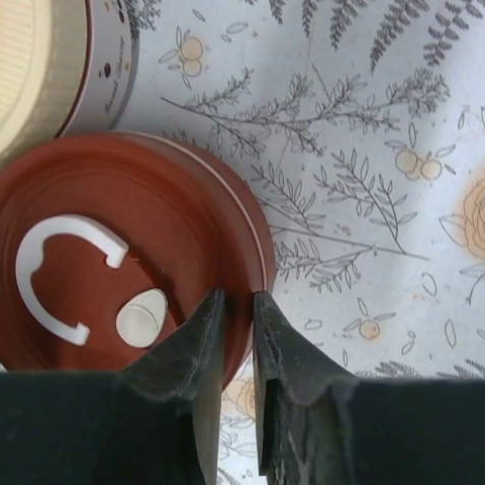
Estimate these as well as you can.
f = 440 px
The camera sees the white C-shaped handle at <77, 226> at a depth of 15.0 centimeters.
Measured sideways from the fingers, the position of the white C-shaped handle at <77, 226> is 5.5 centimeters to the left.
The forward offset of the red lid at <139, 182> from the gripper's fingertips along the approach axis is 2.8 centimeters.
The left/right gap between the gripper fingers and the red lid at <139, 182> measures 3.3 centimeters to the left.
